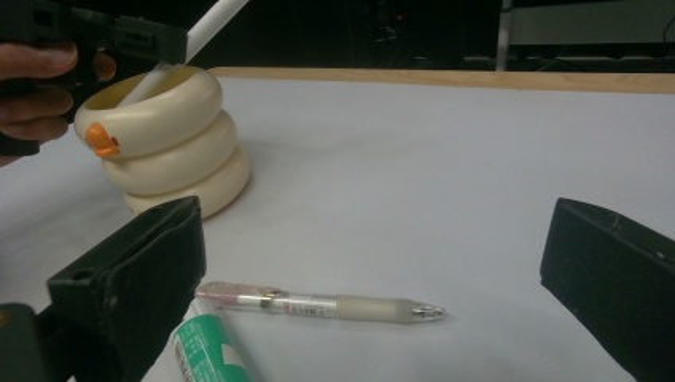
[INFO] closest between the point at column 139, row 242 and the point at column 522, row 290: The point at column 139, row 242
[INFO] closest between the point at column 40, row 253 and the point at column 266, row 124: The point at column 40, row 253
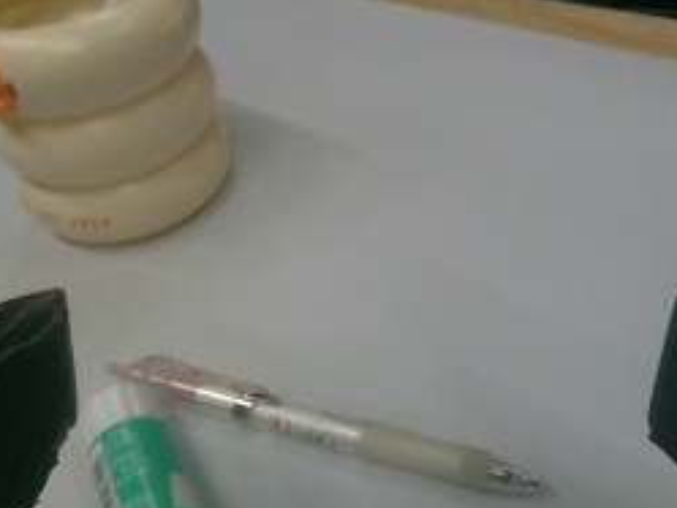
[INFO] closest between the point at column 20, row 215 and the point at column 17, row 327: The point at column 17, row 327
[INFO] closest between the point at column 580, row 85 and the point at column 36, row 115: The point at column 36, row 115
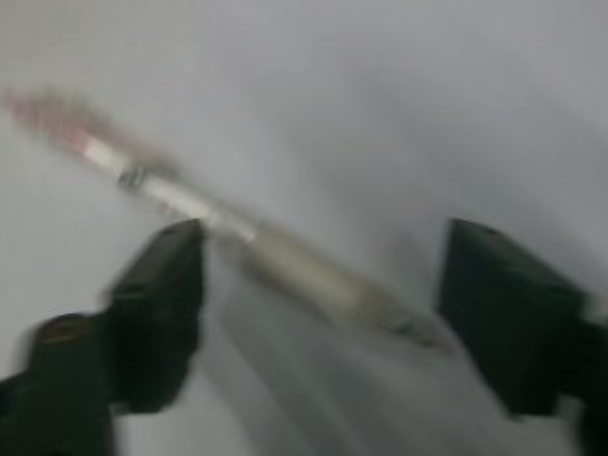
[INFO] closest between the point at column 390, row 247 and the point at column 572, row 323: The point at column 572, row 323
